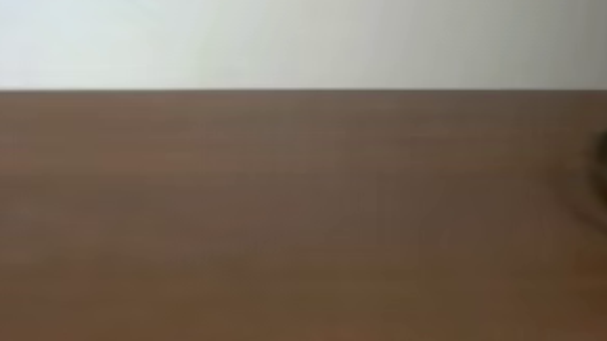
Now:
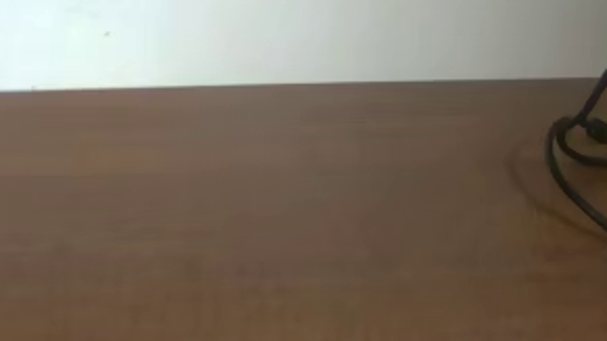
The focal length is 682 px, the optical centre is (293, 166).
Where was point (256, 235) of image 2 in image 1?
[300, 240]
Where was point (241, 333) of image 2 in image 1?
[288, 337]
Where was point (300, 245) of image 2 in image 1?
[344, 251]
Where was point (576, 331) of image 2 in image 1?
out of view
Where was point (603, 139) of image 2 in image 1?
out of view
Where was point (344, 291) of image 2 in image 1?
[389, 299]
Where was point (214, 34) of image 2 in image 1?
[256, 38]
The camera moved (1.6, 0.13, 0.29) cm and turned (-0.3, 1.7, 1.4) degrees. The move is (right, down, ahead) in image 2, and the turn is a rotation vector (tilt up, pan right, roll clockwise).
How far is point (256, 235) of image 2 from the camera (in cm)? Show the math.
In image 1: (300, 240)
Lens distortion: small
Without the rotation = (300, 240) rotated by (0.3, -1.7, -1.4) degrees = (282, 236)
Disparity in x = 282 − 256 = 26 px
Pixels from centre = 282 − 293 = -11 px
Depth = (focal length × move right − pixels from centre × move ahead) ÷ disparity = (682 × 1.6 − (-11) × 0.29) ÷ 26 = (1091.2 − (-3.19)) ÷ 26 = 1094.39 ÷ 26 = 42.1 cm
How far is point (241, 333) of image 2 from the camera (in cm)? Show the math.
In image 1: (288, 337)
Lens distortion: small
Without the rotation = (288, 337) rotated by (0.3, -1.7, -1.4) degrees = (272, 334)
Disparity in x = 272 − 241 = 31 px
Pixels from centre = 272 − 293 = -21 px
Depth = (focal length × move right − pixels from centre × move ahead) ÷ disparity = (682 × 1.6 − (-21) × 0.29) ÷ 31 = (1091.2 − (-6.09)) ÷ 31 = 1097.29 ÷ 31 = 35.4 cm
